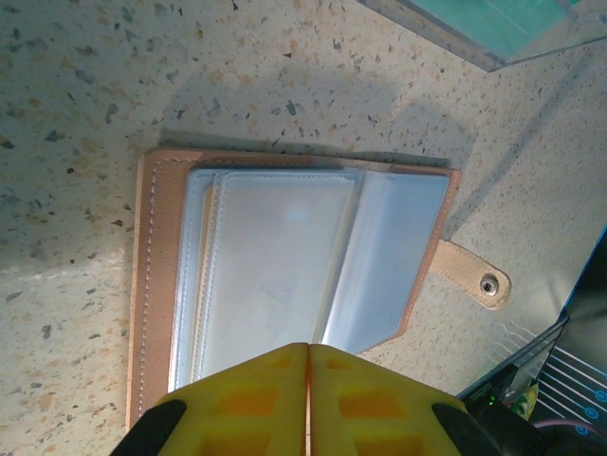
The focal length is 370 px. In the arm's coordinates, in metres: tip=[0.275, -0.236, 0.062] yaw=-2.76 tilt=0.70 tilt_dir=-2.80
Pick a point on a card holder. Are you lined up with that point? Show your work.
Card holder: pixel (285, 275)
Spot straight below the gripper: (230, 288)
Offset right in the image ≈ 0.021 m
Offset up in the image ≈ -0.004 m
Image right, in the arm's axes = (cos(yaw), sin(yaw)) = (cos(-2.76), sin(-2.76)) = (-0.928, -0.372)
Image up, in the arm's axes = (-sin(yaw), cos(yaw)) = (0.372, -0.928)
Move = offset right × image right + offset up × image up = 0.021 × (-0.928, -0.372) + (-0.004) × (0.372, -0.928) = (-0.021, -0.004) m
New position = tip + move = (0.275, -0.236) + (-0.021, -0.004) = (0.254, -0.240) m
Length of the move = √((-0.021)² + (-0.004)²) = 0.021 m
Lined up (within 0.02 m)? 0.021 ≥ 0.02, so no
